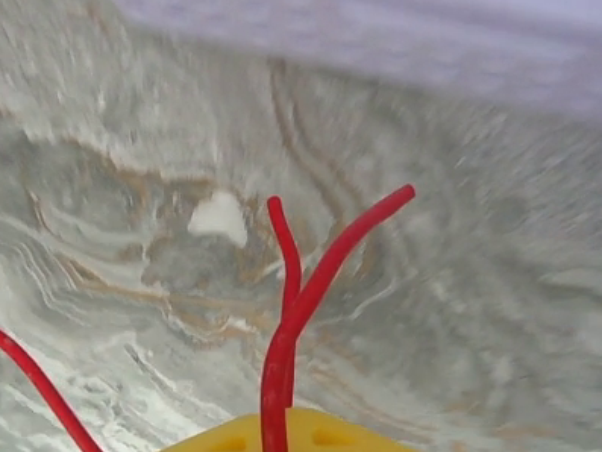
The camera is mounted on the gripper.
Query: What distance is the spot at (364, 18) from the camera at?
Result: Approx. 16.2 centimetres
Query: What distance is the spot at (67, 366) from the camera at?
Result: Approx. 19.8 centimetres
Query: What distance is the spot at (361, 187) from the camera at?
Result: Approx. 20.4 centimetres
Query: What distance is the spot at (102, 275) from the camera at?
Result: Approx. 20.4 centimetres
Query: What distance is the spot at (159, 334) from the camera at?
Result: Approx. 19.9 centimetres
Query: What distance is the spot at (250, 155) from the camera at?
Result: Approx. 20.9 centimetres
